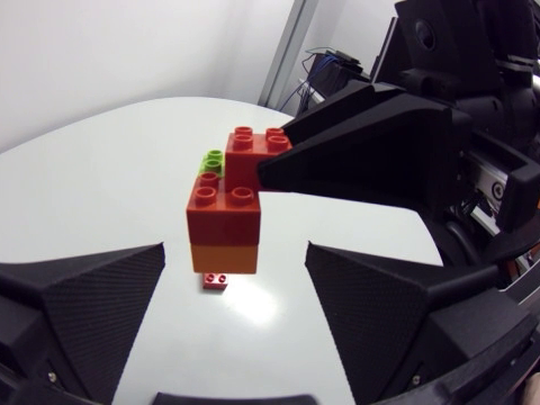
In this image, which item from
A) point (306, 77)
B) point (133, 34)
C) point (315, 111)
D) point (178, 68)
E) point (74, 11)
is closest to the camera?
point (315, 111)

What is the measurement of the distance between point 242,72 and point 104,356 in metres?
1.11

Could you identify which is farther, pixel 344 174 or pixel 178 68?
pixel 178 68

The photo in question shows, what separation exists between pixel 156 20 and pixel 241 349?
2.409 ft

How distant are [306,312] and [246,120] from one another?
0.55m

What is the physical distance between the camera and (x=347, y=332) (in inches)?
3.12

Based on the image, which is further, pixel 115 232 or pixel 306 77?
pixel 306 77

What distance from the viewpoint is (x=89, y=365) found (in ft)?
0.14

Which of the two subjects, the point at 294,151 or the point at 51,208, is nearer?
the point at 294,151

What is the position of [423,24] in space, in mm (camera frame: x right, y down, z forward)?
(80, -83, 85)

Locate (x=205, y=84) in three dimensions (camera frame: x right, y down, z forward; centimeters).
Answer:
(-22.9, -43.0, 84.4)

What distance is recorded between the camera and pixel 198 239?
0.11m

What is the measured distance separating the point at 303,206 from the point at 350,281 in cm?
45.4

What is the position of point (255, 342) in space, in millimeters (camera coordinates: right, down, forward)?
(-13, 183, 299)

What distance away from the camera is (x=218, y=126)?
0.64m

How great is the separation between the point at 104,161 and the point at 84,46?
0.28m

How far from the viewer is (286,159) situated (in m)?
0.10

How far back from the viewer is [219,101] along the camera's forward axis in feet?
2.50

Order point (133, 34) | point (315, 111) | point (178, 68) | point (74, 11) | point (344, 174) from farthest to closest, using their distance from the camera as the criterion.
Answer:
point (178, 68) → point (133, 34) → point (74, 11) → point (315, 111) → point (344, 174)

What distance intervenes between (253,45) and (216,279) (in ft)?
3.17

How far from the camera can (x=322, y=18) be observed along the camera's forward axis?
122.0 cm

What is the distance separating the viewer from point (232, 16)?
707 mm

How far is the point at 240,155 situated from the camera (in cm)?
10.7
